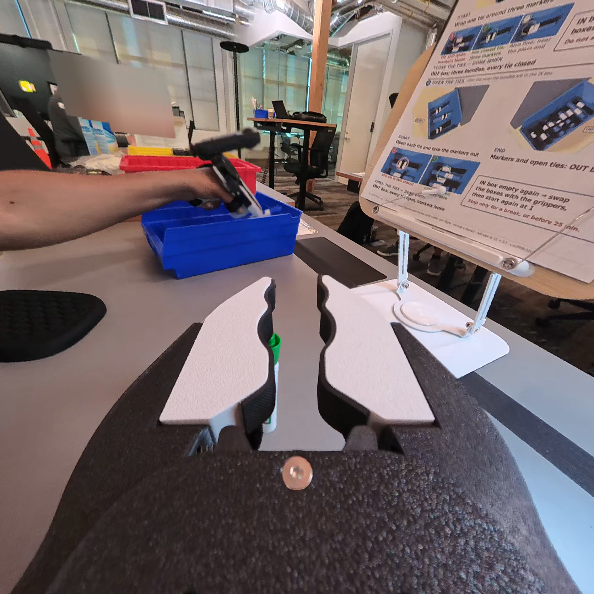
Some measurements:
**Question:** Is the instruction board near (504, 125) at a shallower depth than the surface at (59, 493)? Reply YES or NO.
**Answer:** NO

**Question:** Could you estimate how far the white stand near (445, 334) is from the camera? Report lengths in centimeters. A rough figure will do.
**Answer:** The camera is 39 centimeters from the white stand near (445, 334).

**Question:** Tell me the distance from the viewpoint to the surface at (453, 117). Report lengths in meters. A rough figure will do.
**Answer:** I'd say 0.31 meters.

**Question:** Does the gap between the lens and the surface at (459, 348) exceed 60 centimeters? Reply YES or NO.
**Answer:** NO

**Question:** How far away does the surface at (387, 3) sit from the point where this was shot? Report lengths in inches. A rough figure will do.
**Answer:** Its depth is about 131 inches.

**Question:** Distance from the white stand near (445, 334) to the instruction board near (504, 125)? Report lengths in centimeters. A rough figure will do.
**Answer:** Somewhere around 27 centimeters.

